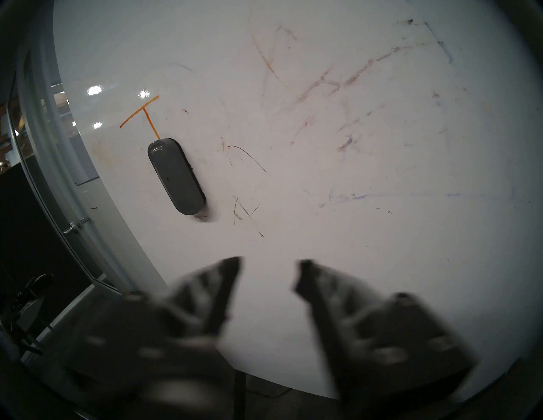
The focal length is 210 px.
Q1. How long is the dark grey oblong eraser at its longest point? Roughly is fine.
A1. Roughly 123 mm.

Q2. Camera distance of the dark grey oblong eraser? Roughly is fine.
A2. Roughly 293 mm.

